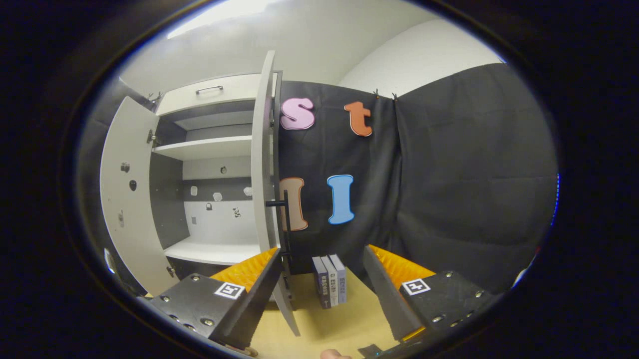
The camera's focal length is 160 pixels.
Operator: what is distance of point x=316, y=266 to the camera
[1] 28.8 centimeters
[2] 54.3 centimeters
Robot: [2] 54.3 centimeters
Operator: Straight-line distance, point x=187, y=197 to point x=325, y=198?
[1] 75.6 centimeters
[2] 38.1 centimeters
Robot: [1] 75.6 centimeters
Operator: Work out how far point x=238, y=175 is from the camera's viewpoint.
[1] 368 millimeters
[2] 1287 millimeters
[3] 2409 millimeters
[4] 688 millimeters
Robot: [4] 688 millimeters
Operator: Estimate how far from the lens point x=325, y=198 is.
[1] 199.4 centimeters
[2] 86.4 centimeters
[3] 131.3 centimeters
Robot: [2] 86.4 centimeters
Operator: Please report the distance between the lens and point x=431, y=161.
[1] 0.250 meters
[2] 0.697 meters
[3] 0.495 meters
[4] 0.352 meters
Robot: [2] 0.697 meters
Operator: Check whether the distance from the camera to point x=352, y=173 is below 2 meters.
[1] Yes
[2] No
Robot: [1] Yes
